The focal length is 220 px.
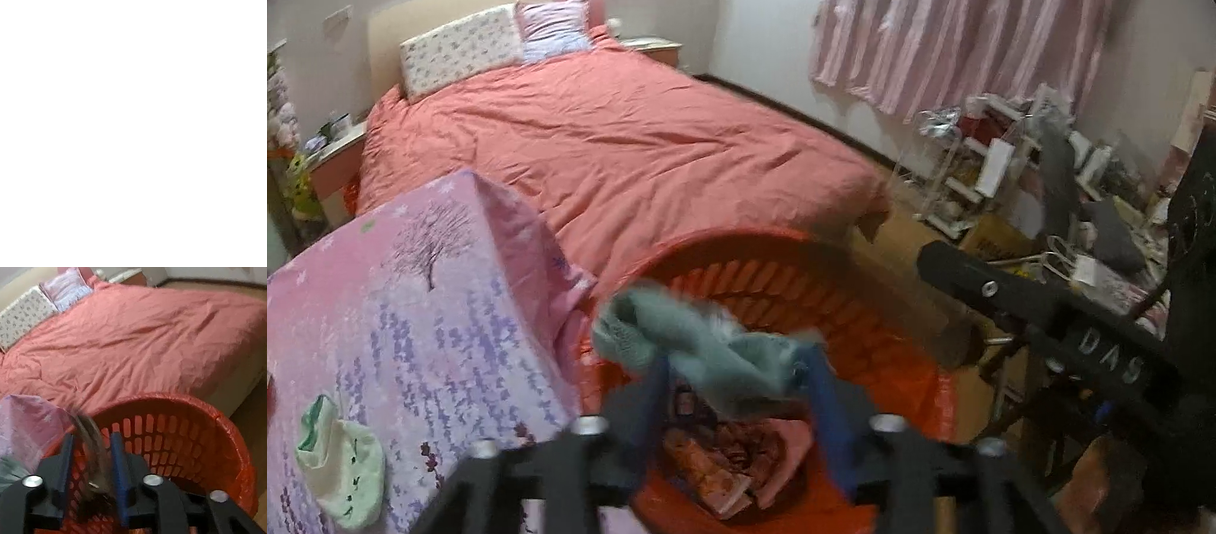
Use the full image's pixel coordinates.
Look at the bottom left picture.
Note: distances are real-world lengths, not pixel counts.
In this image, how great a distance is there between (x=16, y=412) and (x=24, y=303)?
1.803 meters

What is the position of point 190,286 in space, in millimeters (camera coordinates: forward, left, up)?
(2489, -786, 1433)

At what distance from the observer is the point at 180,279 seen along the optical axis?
262.0 centimetres

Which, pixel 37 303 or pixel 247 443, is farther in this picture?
pixel 37 303

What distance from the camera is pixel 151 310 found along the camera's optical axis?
1.125 meters

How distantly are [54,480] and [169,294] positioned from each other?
1.355 meters

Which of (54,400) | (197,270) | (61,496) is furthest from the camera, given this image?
(197,270)

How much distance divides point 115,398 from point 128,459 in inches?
24.57

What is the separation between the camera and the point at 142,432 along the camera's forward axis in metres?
0.348

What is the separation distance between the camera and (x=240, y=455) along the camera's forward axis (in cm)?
19.1

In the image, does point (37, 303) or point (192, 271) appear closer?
point (37, 303)

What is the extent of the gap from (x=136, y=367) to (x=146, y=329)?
303 mm

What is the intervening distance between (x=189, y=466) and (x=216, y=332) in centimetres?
59.1

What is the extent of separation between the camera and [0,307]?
1725 mm

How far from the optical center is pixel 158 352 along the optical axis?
2.669 feet

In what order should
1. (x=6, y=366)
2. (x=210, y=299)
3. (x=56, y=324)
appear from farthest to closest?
(x=56, y=324)
(x=6, y=366)
(x=210, y=299)

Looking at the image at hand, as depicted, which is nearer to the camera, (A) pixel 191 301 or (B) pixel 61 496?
(B) pixel 61 496

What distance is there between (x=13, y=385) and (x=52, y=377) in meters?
0.307

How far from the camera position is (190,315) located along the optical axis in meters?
0.930

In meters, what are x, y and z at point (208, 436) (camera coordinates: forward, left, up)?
(0.263, -0.096, -0.045)

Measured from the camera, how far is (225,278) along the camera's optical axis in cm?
209.1

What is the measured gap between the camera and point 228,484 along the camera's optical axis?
21.3 centimetres

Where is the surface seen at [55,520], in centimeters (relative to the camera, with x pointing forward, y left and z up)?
(6.3, 2.5, -4.2)
